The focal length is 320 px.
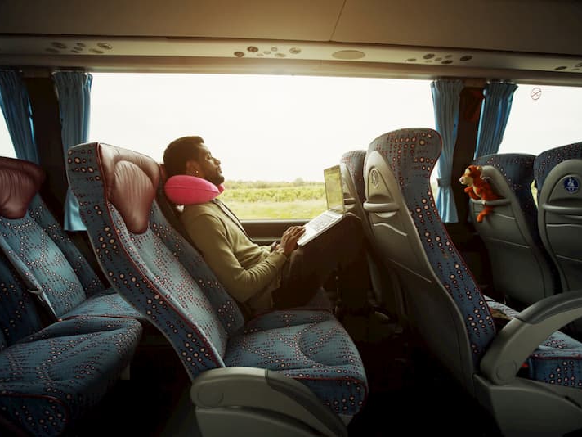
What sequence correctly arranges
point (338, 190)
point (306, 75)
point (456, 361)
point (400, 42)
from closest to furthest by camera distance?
1. point (456, 361)
2. point (338, 190)
3. point (400, 42)
4. point (306, 75)

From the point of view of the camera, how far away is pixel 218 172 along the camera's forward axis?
5.88 ft

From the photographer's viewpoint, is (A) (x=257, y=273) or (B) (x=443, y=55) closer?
(A) (x=257, y=273)

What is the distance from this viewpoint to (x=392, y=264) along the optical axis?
5.18 feet

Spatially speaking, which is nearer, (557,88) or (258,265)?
(258,265)

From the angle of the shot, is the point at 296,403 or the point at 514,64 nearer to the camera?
the point at 296,403

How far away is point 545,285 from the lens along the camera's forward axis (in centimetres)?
204

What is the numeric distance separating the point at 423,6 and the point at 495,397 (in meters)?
2.48

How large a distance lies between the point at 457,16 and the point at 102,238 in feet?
9.29

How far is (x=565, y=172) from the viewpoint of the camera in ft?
5.28

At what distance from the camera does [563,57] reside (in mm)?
2974

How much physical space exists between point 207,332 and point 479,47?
10.5 feet

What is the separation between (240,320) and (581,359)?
1.26 metres

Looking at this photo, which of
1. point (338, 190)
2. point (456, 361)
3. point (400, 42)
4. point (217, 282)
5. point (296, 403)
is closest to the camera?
point (296, 403)

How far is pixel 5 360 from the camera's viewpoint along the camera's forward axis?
4.46ft

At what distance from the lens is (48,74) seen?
9.95 ft

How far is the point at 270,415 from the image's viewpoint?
3.03ft

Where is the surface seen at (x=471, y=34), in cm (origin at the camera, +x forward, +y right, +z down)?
(263, 149, -151)

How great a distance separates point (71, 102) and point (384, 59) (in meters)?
2.93

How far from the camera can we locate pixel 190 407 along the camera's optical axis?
1.80 metres

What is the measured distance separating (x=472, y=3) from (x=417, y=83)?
1077mm

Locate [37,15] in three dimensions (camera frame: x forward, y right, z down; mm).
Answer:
(2331, -1810, -1449)

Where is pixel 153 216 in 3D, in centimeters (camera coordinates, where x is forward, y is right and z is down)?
(128, -54, -1)
